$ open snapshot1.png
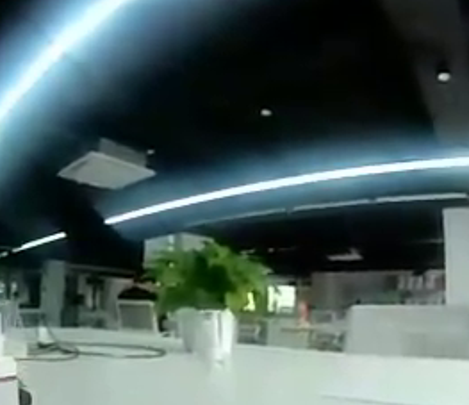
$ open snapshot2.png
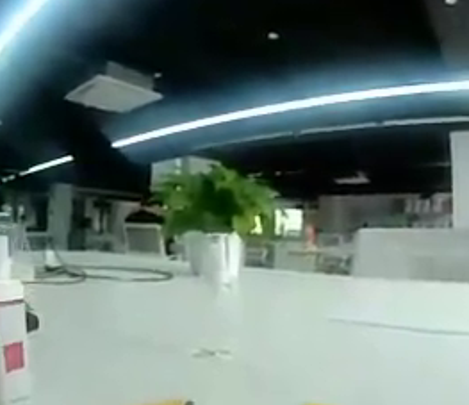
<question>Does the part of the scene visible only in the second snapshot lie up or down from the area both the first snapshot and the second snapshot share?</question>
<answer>Down.</answer>
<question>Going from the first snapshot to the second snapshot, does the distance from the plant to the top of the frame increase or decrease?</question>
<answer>Decrease.</answer>
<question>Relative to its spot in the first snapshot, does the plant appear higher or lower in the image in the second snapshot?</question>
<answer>Higher.</answer>
